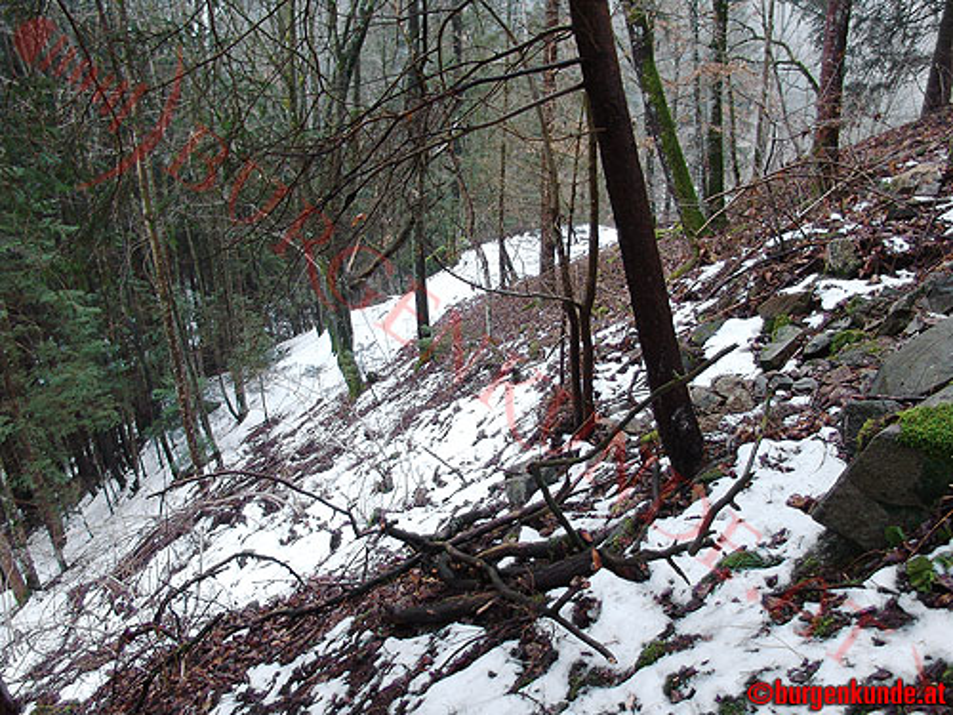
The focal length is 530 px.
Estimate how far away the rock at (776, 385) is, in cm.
329.1
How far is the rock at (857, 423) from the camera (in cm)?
227.7
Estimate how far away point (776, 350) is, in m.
3.57
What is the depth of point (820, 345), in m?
3.38
